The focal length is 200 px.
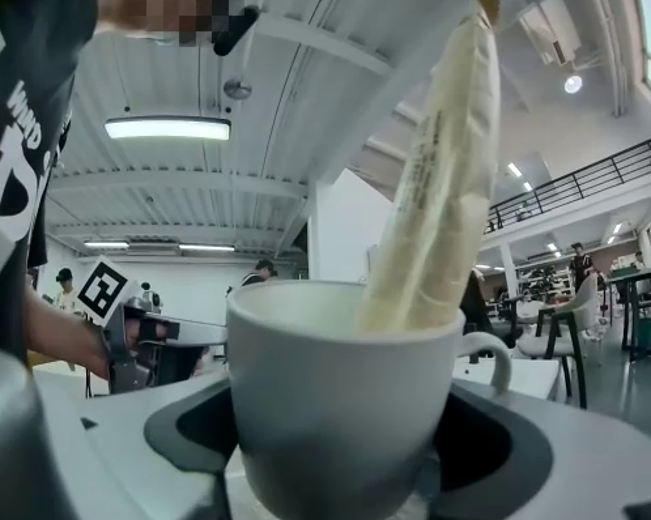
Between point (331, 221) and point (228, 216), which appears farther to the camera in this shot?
point (228, 216)

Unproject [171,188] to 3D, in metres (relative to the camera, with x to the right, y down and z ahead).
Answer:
(-2.244, -1.084, 2.490)

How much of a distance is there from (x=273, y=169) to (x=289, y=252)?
2634 mm

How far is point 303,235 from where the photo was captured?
12.585 feet

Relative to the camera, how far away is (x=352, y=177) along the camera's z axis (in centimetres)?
377.7

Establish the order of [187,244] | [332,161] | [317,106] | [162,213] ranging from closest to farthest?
1. [317,106]
2. [332,161]
3. [162,213]
4. [187,244]

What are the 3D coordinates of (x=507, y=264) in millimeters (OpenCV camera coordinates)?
(4809, -7, 4043)

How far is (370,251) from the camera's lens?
3300 millimetres

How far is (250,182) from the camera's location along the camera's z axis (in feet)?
8.26

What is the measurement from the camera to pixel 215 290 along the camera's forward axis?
14.380 ft

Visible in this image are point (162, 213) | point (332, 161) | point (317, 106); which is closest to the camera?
point (317, 106)

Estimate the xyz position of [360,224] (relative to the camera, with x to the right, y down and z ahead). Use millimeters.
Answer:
(600, -637, 3430)

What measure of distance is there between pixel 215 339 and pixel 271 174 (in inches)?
106.06

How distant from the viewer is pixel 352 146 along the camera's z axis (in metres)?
1.82

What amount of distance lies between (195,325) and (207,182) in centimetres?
275.7

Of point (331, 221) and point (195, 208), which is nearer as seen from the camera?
point (331, 221)

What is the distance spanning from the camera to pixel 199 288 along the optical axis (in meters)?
4.27

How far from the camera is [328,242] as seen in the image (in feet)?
7.05

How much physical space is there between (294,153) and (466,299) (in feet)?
7.40

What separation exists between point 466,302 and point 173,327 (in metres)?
1.48

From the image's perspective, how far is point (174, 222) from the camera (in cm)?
345.6

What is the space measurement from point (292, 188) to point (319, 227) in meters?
0.93
